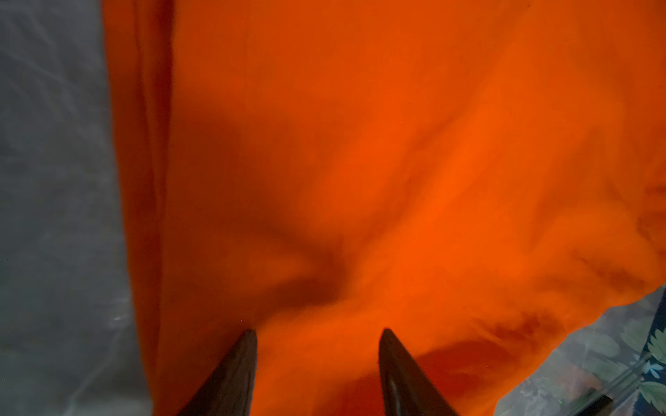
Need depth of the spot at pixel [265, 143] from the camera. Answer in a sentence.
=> From where the picture was taken, the spot at pixel [265, 143] is about 8.8 centimetres away.
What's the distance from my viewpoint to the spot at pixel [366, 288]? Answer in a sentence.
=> The spot at pixel [366, 288] has a depth from the camera of 11.6 centimetres.
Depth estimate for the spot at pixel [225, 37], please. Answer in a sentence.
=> The distance between the lens and the spot at pixel [225, 37] is 7.4 centimetres.
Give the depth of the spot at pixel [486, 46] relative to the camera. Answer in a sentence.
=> The camera is separated from the spot at pixel [486, 46] by 10.7 centimetres.
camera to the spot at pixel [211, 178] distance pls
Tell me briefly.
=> The depth of the spot at pixel [211, 178] is 8.5 centimetres.
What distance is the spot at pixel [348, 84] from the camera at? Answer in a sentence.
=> The distance from the camera to the spot at pixel [348, 84] is 9.1 centimetres.
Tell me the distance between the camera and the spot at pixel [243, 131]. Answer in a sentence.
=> In camera coordinates, the spot at pixel [243, 131] has a depth of 8.5 centimetres.
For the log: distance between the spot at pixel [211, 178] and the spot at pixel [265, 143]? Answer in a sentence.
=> The real-world distance between the spot at pixel [211, 178] and the spot at pixel [265, 143] is approximately 2.3 centimetres.
